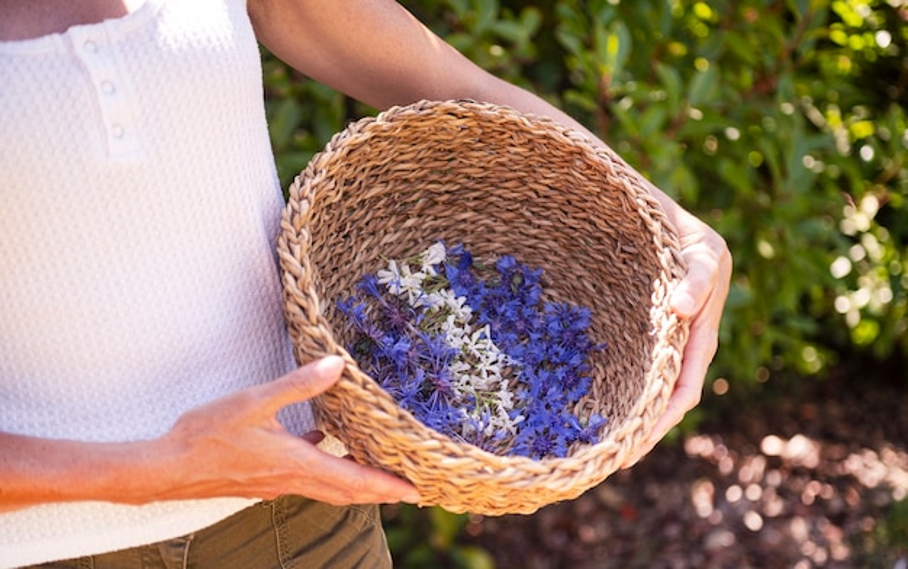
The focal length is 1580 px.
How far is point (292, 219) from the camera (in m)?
1.04
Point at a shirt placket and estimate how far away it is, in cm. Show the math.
Pixel: (108, 87)
Edges: (87, 26), (128, 154)
Size in the image = sqrt((128 - 87)**2 + (154 - 26)**2) = 134 px
Physical size ~ 8.1 cm
Depth = focal length * physical size / size in the image = 1580 * 8.1 / 134 = 95.5 cm
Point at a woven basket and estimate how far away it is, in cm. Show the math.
Pixel: (490, 218)
Edges: (337, 134), (644, 436)
Size in the image = sqrt((644 - 337)**2 + (436 - 134)**2) = 431 px
Physical size ~ 31.6 cm
Depth = focal length * physical size / size in the image = 1580 * 31.6 / 431 = 115.8 cm
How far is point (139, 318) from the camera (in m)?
1.00
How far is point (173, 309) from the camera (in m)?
1.01
